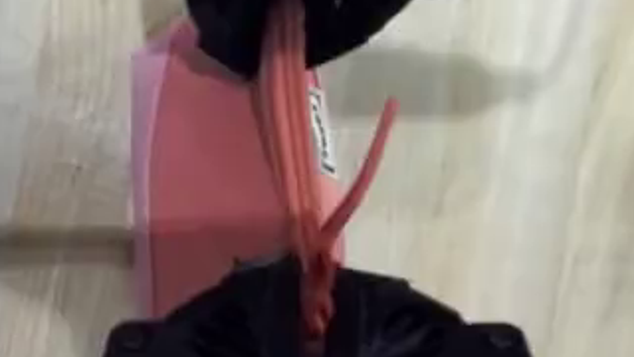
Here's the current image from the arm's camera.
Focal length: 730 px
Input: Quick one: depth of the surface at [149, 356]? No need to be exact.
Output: Approximately 139 mm.
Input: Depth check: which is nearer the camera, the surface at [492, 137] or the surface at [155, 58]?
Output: The surface at [155, 58].
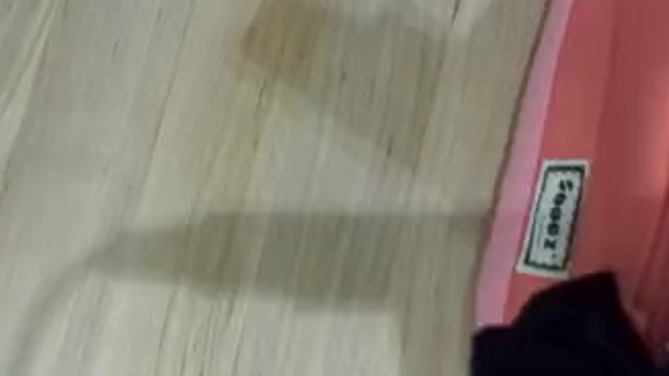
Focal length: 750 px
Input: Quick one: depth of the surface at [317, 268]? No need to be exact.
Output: Approximately 266 mm.
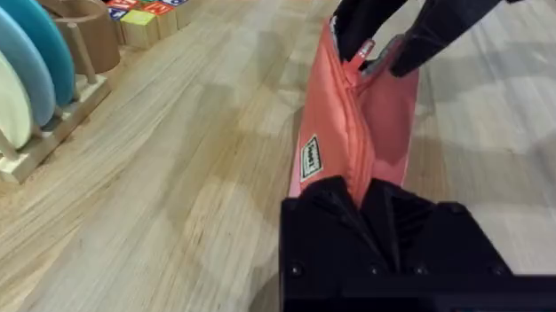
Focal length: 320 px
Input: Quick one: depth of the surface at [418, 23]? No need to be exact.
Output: Approximately 165 mm.
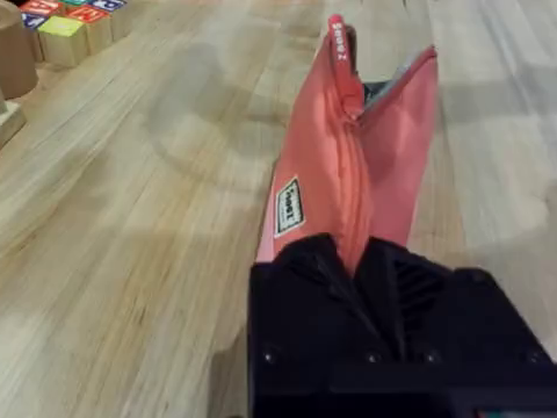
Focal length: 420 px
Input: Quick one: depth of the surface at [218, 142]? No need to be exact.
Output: Approximately 337 mm.
